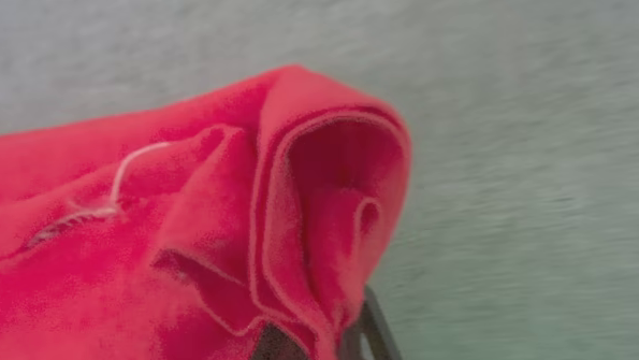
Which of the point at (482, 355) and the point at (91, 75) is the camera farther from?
The point at (91, 75) is the more distant one.
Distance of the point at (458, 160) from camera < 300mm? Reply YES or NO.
YES
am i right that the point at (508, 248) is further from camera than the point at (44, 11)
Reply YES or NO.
NO
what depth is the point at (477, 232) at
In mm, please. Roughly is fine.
The depth is 133mm.
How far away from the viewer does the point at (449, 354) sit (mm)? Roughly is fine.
Roughly 127mm.
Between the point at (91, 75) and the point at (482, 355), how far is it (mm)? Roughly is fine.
The distance is about 136mm.
